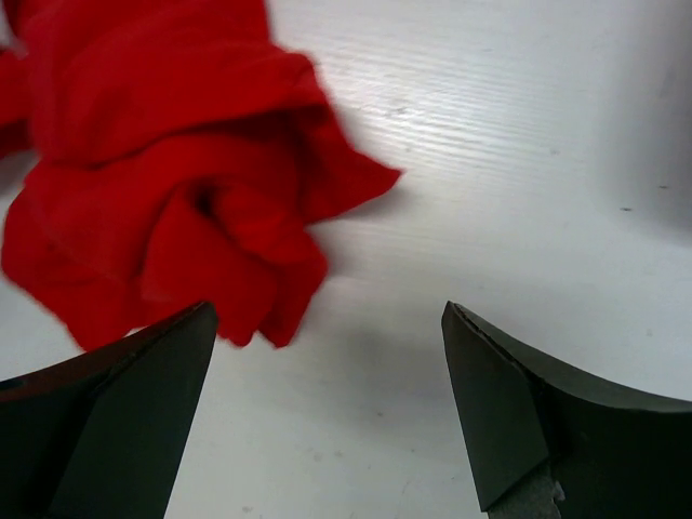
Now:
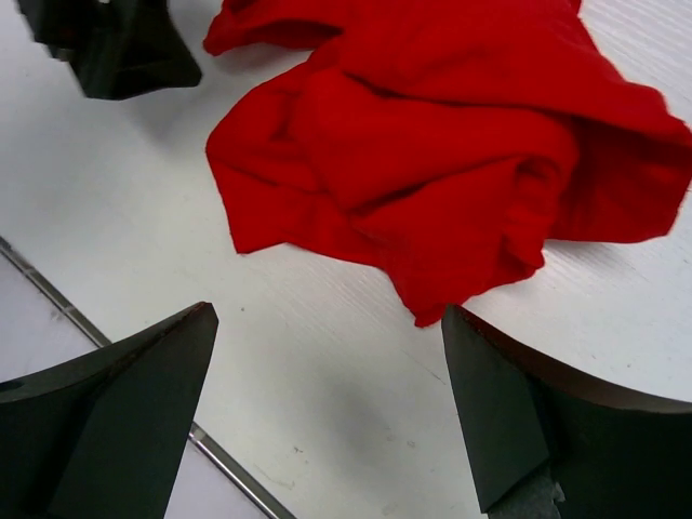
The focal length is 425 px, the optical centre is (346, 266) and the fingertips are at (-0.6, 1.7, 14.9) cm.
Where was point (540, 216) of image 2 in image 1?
[265, 220]
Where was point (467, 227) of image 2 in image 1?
[207, 262]
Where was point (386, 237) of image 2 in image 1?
[165, 297]
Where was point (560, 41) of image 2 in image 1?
[183, 51]
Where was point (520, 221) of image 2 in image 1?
[248, 233]
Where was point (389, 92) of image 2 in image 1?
[95, 163]
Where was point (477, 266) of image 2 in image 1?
[249, 288]
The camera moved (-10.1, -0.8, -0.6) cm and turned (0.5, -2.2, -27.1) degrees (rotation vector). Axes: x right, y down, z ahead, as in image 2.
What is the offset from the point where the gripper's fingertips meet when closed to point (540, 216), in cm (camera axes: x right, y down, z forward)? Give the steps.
Same point in image 1: (265, 220)
Lens distortion: small
With the camera's turn undone = (265, 220) rotated by (-0.5, 2.2, 27.1) degrees = (310, 196)
Disparity in x = 310 - 540 = -230 px
Pixels from centre = 310 - 346 = -36 px
Depth = (focal length * move right - pixels from centre * move ahead) / disparity = (425 * (-10.1) - (-36) * (-0.6)) / (-230) = (-4292.5 - 21.6) / (-230) = -4314.1 / (-230) = 18.8 cm
Right of the camera = (x - centre x) * depth / focal length = (540 - 346) * 18.8 / 425 = 8.6 cm
Down from the camera = (y - centre y) * depth / focal length = (216 - 266) * 18.8 / 425 = -2.2 cm
Offset = (right, down, depth) - fingertips = (8.6, -2.2, 18.8) - (-0.6, 1.7, 14.9) = (9.2, -3.9, 3.9) cm
Would closing now pinch that exact spot? no
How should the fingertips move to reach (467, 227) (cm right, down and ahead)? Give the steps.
Same point in image 1: (207, 262)
Lens distortion: small
With the camera's turn undone = (207, 262) rotated by (-0.5, 2.2, 27.1) degrees = (240, 207)
Disparity in x = 240 - 467 = -227 px
Pixels from centre = 240 - 346 = -106 px
Depth = (focal length * move right - pixels from centre * move ahead) / disparity = (425 * (-10.1) - (-106) * (-0.6)) / (-227) = (-4292.5 - 63.6) / (-227) = -4356.1 / (-227) = 19.2 cm
Right of the camera = (x - centre x) * depth / focal length = (467 - 346) * 19.2 / 425 = 5.5 cm
Down from the camera = (y - centre y) * depth / focal length = (227 - 266) * 19.2 / 425 = -1.8 cm
Offset = (right, down, depth) - fingertips = (5.5, -1.8, 19.2) - (-0.6, 1.7, 14.9) = (6.1, -3.5, 4.3) cm
Would closing now pinch that exact spot? no
